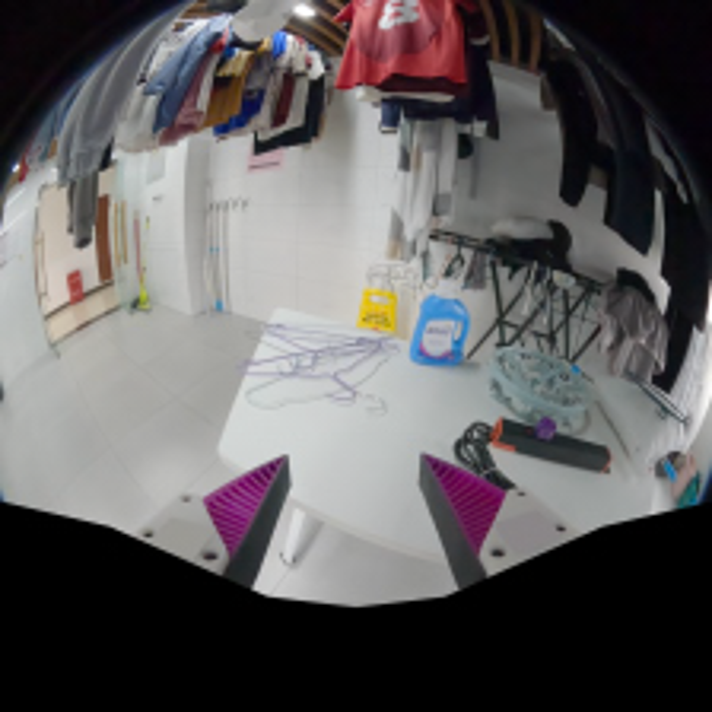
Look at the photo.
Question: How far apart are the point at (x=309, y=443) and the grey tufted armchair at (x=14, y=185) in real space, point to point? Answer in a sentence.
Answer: This image doesn't seem to have a grey tufted armchair in it.

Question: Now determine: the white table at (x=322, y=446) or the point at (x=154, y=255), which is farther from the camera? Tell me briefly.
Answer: Farther: the point at (x=154, y=255)

